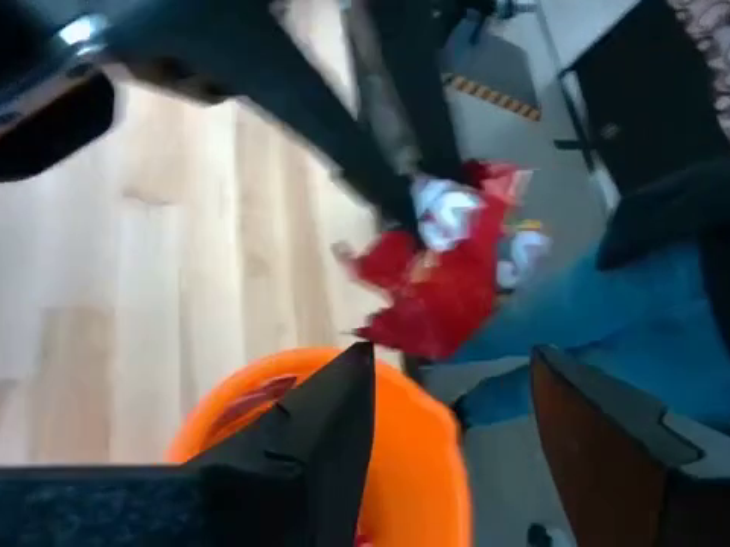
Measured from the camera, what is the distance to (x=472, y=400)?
53.68 inches

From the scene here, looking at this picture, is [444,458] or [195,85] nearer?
[195,85]

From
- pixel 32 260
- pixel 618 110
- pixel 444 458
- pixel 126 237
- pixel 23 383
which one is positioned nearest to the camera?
pixel 444 458

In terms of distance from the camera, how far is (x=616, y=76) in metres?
2.291

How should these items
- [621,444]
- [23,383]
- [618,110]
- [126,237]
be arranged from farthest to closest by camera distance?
[618,110]
[126,237]
[23,383]
[621,444]

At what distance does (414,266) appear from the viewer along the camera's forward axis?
0.108 metres

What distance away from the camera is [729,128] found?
71.03 inches

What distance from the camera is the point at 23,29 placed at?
4.09 inches

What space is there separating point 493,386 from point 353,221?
0.953 meters

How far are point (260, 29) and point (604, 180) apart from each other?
257.0 cm

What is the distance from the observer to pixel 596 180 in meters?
2.339

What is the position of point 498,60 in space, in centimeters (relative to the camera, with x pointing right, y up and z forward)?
(63.2, 101.2, 228.5)

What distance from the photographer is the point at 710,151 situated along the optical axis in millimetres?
1875

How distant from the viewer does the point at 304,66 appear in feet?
0.318

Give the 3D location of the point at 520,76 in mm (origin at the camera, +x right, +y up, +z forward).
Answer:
(757, 954, 2327)

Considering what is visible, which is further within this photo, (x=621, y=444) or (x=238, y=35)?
(x=238, y=35)

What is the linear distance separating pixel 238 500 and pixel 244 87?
78 mm

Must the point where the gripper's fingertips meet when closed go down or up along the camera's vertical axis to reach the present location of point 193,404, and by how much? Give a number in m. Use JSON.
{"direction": "down", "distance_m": 0.075}

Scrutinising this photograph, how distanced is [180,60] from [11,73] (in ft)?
0.133

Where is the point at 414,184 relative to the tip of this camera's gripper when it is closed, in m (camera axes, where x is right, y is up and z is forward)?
(-0.009, 0.040, 0.000)

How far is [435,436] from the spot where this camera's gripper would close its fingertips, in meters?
0.198

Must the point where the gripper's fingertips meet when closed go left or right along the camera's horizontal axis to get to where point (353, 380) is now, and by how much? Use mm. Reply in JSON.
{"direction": "left", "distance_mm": 22}

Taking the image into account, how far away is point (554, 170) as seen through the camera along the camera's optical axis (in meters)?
2.202

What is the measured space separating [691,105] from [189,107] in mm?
2194

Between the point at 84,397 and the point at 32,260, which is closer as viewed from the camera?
the point at 84,397

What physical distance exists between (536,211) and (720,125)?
79.7cm

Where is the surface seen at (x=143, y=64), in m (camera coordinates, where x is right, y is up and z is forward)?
(-0.038, 0.037, 0.090)
